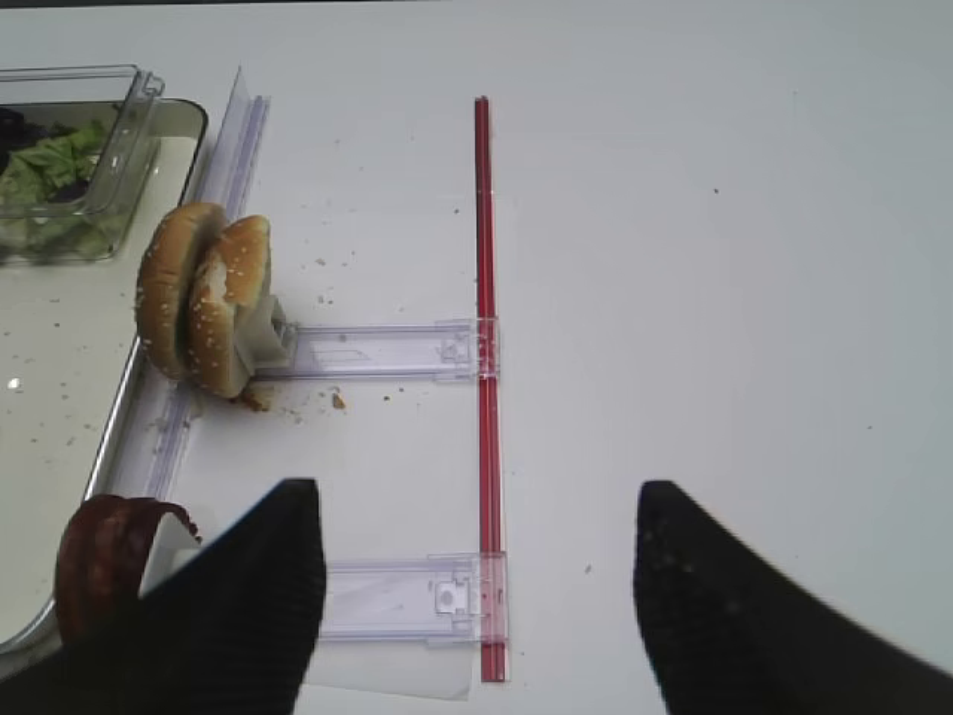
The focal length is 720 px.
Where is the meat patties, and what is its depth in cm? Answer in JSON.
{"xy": [106, 551], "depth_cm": 27.7}
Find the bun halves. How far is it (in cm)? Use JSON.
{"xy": [203, 298], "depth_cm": 33.0}
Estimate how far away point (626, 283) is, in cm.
43.4
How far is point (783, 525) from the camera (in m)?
0.346
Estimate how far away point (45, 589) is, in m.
0.330
